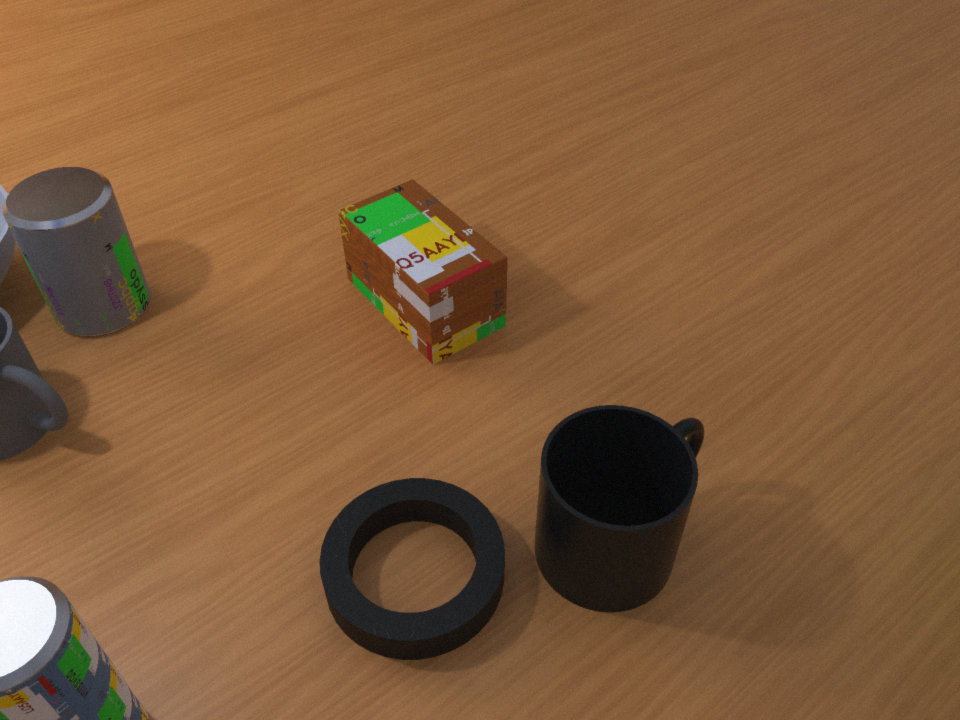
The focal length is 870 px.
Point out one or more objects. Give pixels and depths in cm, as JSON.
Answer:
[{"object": "mug", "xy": [614, 488], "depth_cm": 56.1}]

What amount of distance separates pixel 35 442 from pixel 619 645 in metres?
0.414

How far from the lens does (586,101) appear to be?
36.04 inches

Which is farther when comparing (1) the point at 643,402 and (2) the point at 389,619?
(1) the point at 643,402

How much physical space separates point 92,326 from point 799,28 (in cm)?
85.0

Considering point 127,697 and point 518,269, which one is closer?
point 127,697

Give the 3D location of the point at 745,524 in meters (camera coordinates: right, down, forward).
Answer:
(0.169, 0.105, 0.553)

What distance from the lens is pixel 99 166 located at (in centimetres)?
83.4

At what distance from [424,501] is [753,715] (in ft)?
0.724

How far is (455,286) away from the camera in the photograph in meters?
0.612

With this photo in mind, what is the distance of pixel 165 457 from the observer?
592 mm

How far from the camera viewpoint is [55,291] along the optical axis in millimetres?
636

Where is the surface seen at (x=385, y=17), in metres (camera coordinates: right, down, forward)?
(-0.114, -0.415, 1.054)

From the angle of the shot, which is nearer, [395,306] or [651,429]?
[651,429]

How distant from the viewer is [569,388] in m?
0.634

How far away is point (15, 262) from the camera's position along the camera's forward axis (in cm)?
73.5

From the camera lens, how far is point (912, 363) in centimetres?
65.1

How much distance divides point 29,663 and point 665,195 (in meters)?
0.632
